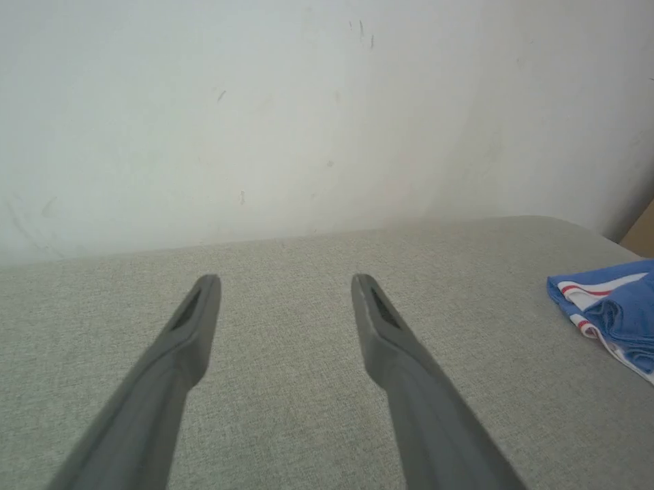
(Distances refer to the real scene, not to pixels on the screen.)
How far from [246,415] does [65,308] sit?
0.16 meters

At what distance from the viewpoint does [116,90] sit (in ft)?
1.07

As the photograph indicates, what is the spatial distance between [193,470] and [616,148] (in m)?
0.95

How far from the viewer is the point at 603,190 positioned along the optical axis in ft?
2.69

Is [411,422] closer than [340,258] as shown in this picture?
Yes

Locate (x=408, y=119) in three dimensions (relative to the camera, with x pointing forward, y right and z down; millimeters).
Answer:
(494, 117, -182)

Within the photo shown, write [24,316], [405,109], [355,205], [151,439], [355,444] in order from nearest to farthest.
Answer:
[151,439] → [355,444] → [24,316] → [405,109] → [355,205]

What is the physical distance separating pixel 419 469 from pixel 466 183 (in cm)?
62.2

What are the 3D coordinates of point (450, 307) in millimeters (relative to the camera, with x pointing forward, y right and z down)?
(294, 103, 53)

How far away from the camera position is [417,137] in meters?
0.52

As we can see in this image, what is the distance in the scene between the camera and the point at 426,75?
1.526ft

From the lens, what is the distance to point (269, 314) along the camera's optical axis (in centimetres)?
25.3

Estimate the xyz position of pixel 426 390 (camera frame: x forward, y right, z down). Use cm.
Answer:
(6.9, 1.9, 2.9)

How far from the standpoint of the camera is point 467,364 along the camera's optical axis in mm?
240

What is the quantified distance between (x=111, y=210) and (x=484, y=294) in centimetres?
42.5

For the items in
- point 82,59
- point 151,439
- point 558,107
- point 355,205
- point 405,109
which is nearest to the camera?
point 151,439

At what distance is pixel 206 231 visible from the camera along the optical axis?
46.3 cm

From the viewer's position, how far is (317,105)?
426mm

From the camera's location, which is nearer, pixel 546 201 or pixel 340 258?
pixel 340 258

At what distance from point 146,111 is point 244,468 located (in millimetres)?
356

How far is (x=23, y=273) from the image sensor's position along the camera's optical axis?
267 millimetres

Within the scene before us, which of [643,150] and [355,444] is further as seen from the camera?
[643,150]

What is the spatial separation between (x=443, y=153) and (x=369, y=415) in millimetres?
467
